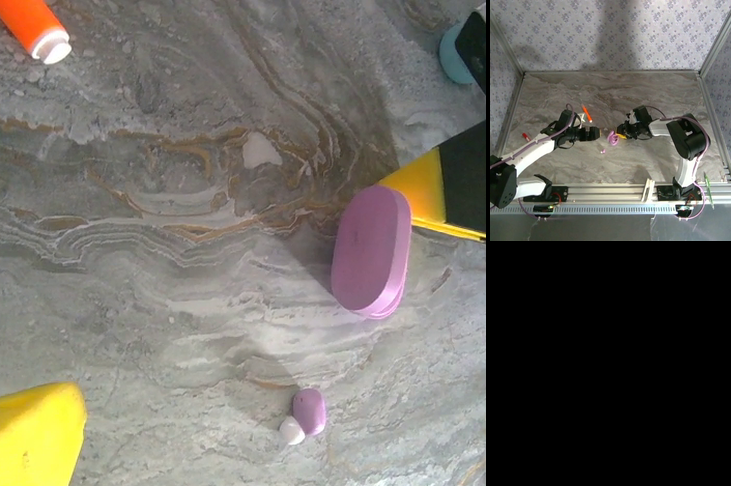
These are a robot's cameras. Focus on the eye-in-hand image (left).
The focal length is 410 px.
Query: Distance of the pink oval case seen at (370, 252) from the gripper fingertips? Measure in cm. No need to be exact.
Result: 10
Query: Tell me the sideways distance I'd have to cover to line up with the orange stick seen at (31, 22). Measure in cm. No need to be exact.
Result: 9 to the left
Query: How far is the orange stick seen at (31, 22) from me, looking through this camera? Measure in cm. No need to be exact.
Result: 14
Query: How far do you have to raise or lower the gripper, in its own frame, to point straight at the orange stick seen at (31, 22)? Measure in cm. No need to be exact.
Result: 8 up
